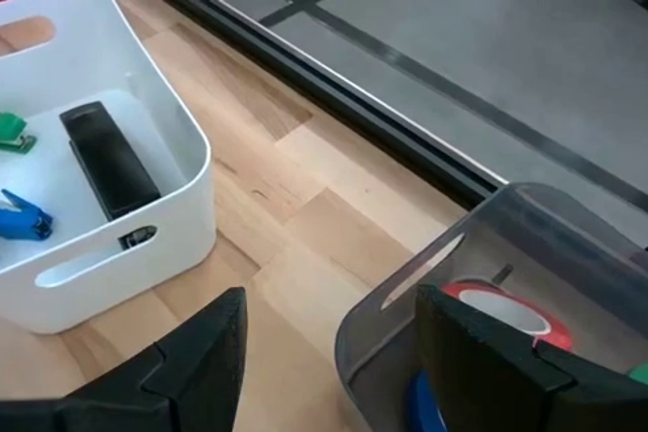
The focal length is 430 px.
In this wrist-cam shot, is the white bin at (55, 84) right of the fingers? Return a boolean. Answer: False
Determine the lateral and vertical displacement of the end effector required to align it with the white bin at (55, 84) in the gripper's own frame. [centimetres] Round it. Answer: Move the gripper 19 cm to the left and 5 cm up.
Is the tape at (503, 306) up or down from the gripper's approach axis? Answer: In the tool frame, pointing straight at the tape at (503, 306) requires the gripper to move down.
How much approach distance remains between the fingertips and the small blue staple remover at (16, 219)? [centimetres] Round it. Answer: 15 cm from the fingertips.
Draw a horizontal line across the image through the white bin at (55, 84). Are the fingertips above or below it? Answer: The fingertips appear below the white bin at (55, 84) in the image.
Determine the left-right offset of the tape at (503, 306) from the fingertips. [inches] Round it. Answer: Should be 4 in to the right.
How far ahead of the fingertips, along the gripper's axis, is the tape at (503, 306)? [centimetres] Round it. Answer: 9 cm in the pointing direction.
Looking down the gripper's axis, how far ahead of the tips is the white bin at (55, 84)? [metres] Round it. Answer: That'd be 0.24 m.
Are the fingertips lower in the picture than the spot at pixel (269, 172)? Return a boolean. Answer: True.
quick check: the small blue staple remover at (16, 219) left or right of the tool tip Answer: The answer is left.
